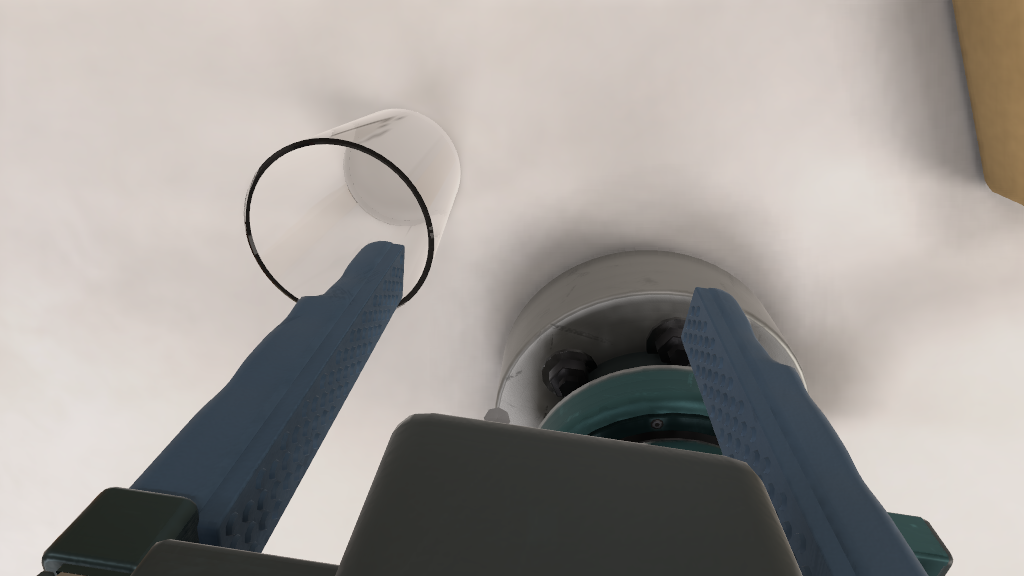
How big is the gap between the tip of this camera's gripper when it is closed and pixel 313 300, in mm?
66

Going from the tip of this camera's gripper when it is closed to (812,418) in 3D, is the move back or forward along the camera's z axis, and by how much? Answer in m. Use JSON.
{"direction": "back", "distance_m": 0.057}

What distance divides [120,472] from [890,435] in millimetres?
472

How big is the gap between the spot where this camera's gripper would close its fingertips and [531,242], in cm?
12.8

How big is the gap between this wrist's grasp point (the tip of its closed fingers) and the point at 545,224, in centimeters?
12.6

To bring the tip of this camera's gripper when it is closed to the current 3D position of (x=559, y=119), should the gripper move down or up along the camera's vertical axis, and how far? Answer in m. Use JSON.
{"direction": "up", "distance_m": 0.077}

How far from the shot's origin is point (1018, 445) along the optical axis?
1.061 feet

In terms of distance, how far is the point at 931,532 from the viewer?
25.8 centimetres

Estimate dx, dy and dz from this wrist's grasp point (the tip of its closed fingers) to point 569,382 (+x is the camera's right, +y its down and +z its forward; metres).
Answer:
(0.016, 0.040, 0.090)

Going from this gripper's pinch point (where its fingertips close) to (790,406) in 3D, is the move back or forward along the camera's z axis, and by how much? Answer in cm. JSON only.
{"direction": "back", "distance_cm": 5.4}

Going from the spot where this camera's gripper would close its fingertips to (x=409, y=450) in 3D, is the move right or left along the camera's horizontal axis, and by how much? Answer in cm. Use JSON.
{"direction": "left", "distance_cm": 1.7}

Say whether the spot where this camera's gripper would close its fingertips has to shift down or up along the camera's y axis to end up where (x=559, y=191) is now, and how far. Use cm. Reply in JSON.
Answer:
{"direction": "up", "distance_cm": 4.7}

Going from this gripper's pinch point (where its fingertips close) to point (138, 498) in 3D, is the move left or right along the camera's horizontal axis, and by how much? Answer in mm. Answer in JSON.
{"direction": "left", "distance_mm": 56}

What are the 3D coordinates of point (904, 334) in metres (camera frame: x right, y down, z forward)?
(0.199, 0.024, 0.300)

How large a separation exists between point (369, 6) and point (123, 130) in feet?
0.453

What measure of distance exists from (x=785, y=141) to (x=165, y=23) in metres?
0.281

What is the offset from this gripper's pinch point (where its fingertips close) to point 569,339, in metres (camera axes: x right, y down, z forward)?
(0.016, 0.022, 0.095)

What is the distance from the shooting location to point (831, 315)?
11.75 inches

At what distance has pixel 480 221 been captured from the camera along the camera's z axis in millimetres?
292

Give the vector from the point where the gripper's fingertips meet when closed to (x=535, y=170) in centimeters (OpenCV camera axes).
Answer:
(0.2, -5.6, 11.0)
